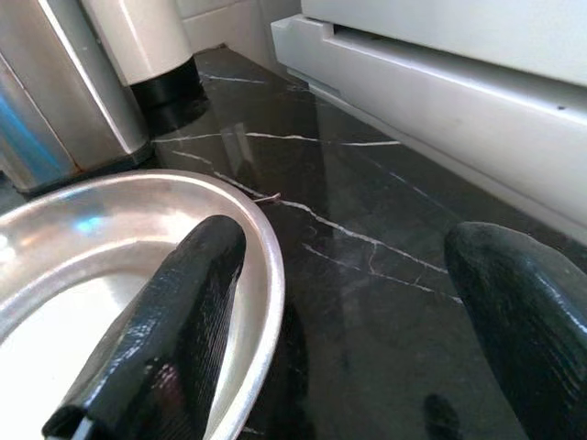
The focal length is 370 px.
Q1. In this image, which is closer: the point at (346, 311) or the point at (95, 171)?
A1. the point at (346, 311)

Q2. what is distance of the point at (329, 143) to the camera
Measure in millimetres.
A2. 272 millimeters

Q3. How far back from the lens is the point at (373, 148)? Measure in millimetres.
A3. 260 millimeters

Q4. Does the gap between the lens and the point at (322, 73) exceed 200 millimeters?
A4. yes

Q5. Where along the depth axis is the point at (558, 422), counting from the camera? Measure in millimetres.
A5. 60 millimeters

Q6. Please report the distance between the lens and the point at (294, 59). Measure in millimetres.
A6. 395 millimeters

